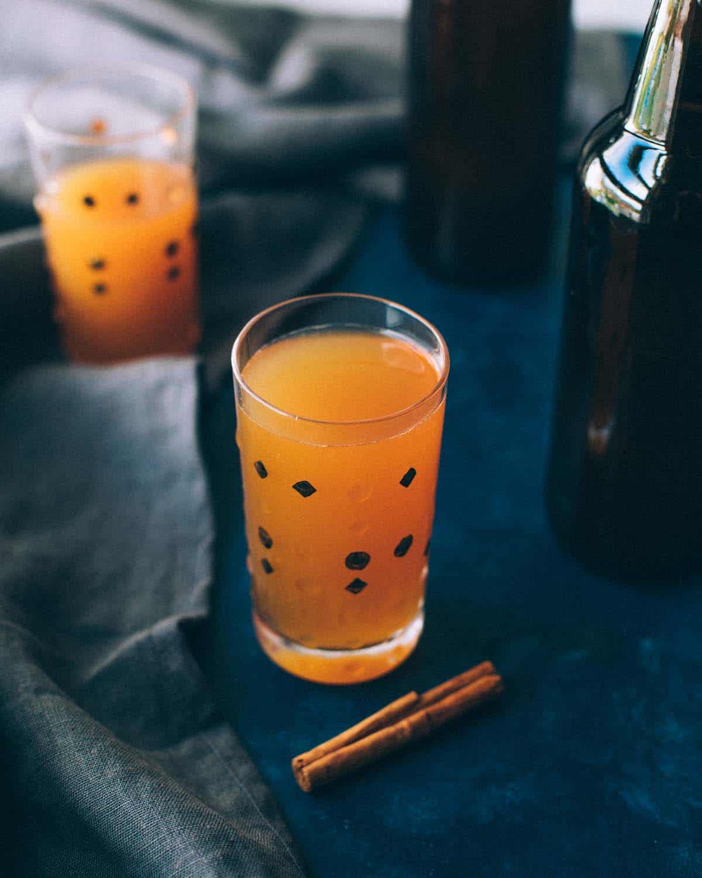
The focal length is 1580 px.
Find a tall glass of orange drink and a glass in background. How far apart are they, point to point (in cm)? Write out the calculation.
Tall glass of orange drink: at (340, 477), depth ≈ 50.3 cm
Glass in background: at (119, 210), depth ≈ 66.2 cm
Offset in the image plane ≈ 14.3 cm
Depth offset = 66.2 − 50.3 = 15.9 cm
Distance = √(offset in the image plane² + depth offset²) = √(14.3² + 15.9²) = 21.4 cm
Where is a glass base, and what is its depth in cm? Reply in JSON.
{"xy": [338, 658], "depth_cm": 54.5}
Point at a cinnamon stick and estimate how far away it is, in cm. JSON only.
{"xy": [396, 727], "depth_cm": 52.5}
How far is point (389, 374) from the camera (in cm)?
53.3
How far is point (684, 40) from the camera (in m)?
0.492
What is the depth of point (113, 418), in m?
0.644
